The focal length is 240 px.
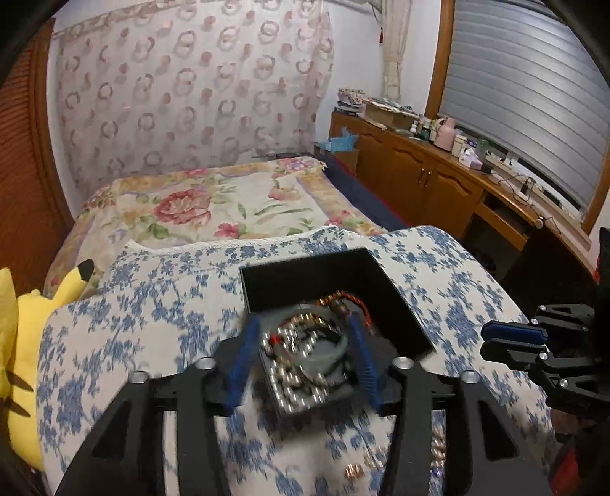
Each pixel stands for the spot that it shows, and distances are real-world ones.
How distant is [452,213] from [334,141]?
1017 millimetres

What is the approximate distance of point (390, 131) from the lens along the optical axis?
1400 millimetres

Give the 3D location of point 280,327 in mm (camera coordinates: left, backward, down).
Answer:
(22, -202, 60)

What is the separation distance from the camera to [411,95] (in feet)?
4.843

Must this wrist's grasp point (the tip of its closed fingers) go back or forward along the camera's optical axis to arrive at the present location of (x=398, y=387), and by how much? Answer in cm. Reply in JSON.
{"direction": "back", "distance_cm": 6.3}

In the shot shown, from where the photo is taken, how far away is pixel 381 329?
222 mm

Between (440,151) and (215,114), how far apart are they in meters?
1.658

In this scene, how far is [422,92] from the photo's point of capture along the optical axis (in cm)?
137.3

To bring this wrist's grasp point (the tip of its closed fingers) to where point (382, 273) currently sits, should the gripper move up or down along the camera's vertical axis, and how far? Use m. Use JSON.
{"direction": "up", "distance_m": 0.022}

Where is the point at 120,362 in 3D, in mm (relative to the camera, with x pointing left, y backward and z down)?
(182, -161, 101)

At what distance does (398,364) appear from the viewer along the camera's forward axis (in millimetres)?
75

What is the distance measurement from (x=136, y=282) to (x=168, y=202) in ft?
1.796

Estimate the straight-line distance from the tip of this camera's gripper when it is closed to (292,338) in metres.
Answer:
0.071

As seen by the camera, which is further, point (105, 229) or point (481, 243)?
point (481, 243)

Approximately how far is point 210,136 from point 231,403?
1971mm

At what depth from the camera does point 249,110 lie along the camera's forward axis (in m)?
1.570

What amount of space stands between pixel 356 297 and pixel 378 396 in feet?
0.637

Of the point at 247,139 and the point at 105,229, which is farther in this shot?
the point at 247,139

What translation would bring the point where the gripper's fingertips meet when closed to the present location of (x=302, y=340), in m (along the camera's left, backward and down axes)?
(0.002, -0.066, 0.035)

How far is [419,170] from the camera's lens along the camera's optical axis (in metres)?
1.285

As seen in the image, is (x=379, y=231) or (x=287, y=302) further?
(x=379, y=231)

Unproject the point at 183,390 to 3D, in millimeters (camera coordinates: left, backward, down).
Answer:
(39, -60, 42)

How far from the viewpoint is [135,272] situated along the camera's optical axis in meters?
0.488

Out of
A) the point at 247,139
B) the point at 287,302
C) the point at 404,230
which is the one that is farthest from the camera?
the point at 247,139

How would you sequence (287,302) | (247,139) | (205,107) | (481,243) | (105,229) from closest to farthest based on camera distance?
(287,302), (105,229), (481,243), (205,107), (247,139)

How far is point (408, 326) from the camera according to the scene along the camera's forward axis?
184 mm

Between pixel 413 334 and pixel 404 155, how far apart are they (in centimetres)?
151.5
